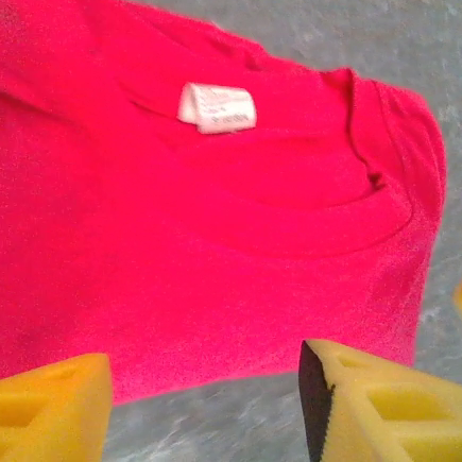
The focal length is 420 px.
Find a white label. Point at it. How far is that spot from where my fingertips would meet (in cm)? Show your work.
Where the fingertips would meet: at (204, 362), depth ~ 9.4 cm
White label: at (217, 108), depth ~ 17.4 cm
Ahead = object depth - fingertip depth = 17.4 - 9.4 = 8.0 cm
Right of the fingertips ~ 0.6 cm
Down from the fingertips ~ -7.6 cm
Total distance = sqrt(ahead**2 + right**2 + down**2) = sqrt(8.0**2 + 0.6**2 + (-7.6)**2) = 11.1 cm
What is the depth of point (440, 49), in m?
0.315
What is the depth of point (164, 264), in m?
0.160
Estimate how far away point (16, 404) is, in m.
0.071
